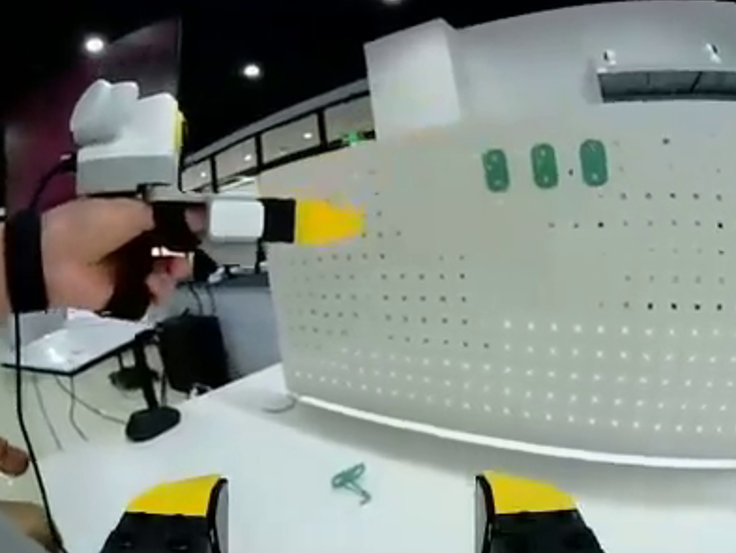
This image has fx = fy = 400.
(1) Please tell me the depth of the surface at (392, 298) as seen from the camera. Use a full sentence.
Solution: From where the picture was taken, the surface at (392, 298) is about 48.8 cm away.
(2) How far does the camera sit from the surface at (491, 334)? Use a full sentence.
Solution: The image puts the surface at (491, 334) at a depth of 41.9 cm.
(3) I'm trying to figure out if the surface at (130, 66) or the surface at (156, 351) is closer to the camera. Which? Use a full sentence.
Solution: In the depth comparison of the surface at (130, 66) and the surface at (156, 351), the closer one is the surface at (130, 66).
(4) Taking 70 cm as the threshold, is the surface at (572, 278) beyond it from the camera? True or false?
Solution: False
(5) Depth estimate for the surface at (491, 98), please. Use a full sentence.
Solution: The z-distance from the camera to the surface at (491, 98) is 262.1 cm.
(6) Need depth of the surface at (356, 85) from the camera. Use a full sentence.
Solution: The z-distance from the camera to the surface at (356, 85) is 372.5 cm.
